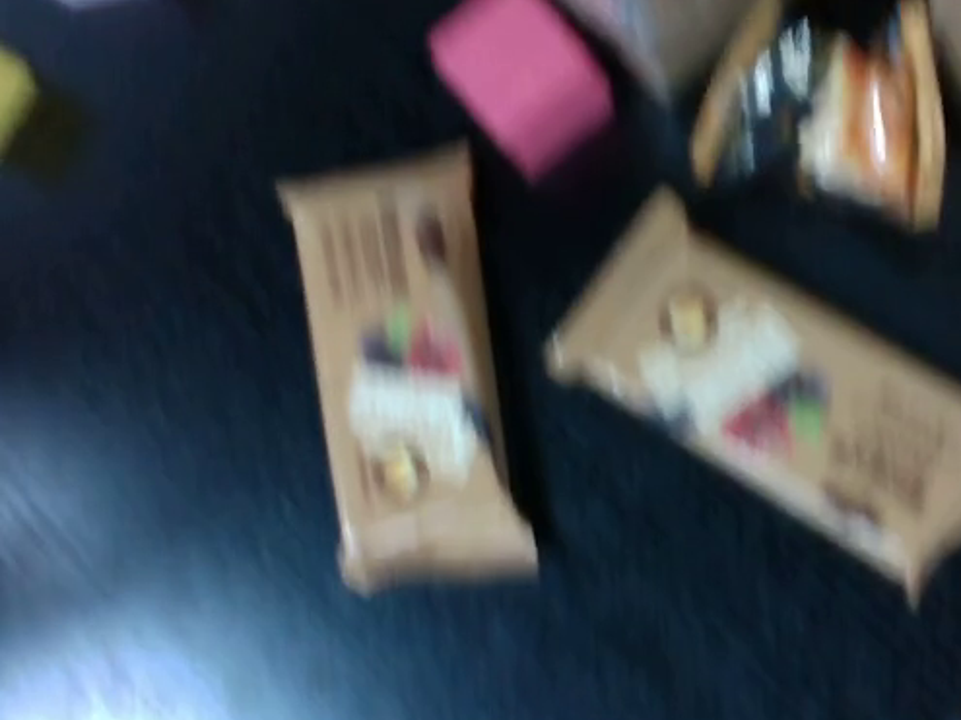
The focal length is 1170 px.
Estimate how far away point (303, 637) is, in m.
0.390
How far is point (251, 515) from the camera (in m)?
0.395
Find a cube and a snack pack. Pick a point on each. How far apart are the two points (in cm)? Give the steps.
Cube: pixel (519, 66), depth ≈ 36.0 cm
Snack pack: pixel (835, 109), depth ≈ 34.5 cm
Difference across the image ≈ 9.5 cm
Depth difference = 36.0 − 34.5 = 1.5 cm
Straight-line distance = √(difference across the image² + depth difference²) = √(9.5² + 1.5²) = 9.6 cm
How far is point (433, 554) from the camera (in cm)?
37.3
